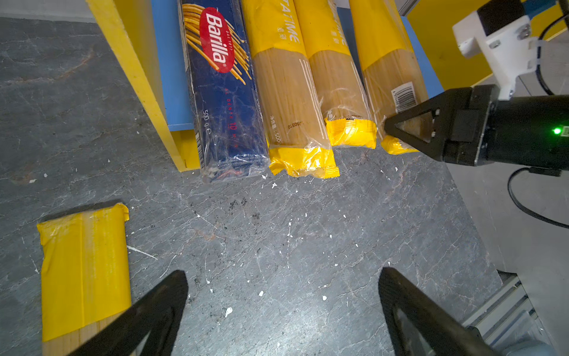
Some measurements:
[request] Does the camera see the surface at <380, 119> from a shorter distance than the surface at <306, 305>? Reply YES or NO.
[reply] YES.
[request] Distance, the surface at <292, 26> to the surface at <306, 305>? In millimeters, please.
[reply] I get 399 mm.
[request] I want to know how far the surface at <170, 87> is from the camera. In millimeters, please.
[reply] Approximately 222 mm.
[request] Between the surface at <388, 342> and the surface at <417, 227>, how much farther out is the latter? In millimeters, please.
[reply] Depth difference is 97 mm.
